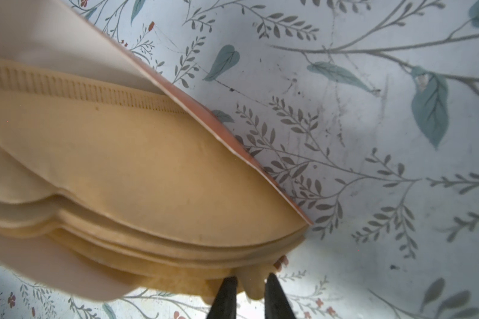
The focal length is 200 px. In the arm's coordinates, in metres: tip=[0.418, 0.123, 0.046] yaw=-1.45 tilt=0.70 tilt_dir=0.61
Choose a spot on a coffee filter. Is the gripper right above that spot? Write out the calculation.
Coffee filter: at (253, 291)
Spot straight below the gripper: (253, 280)
Gap right in the image ≈ -0.002 m
Gap up in the image ≈ -0.007 m
Image right, in the arm's axes = (cos(yaw), sin(yaw)) = (cos(-1.45), sin(-1.45)) = (0.121, -0.993)
Image up, in the arm's axes = (-sin(yaw), cos(yaw)) = (0.993, 0.121)
Move = gap right × image right + gap up × image up = -0.002 × (0.121, -0.993) + (-0.007) × (0.993, 0.121) = (-0.007, 0.001) m
Goal = tip + move = (0.418, 0.123) + (-0.007, 0.001) = (0.411, 0.124) m
Length of the move = √((-0.007)² + 0.001²) = 0.007 m
Lined up (within 0.02 m)? 0.007 < 0.02, so yes
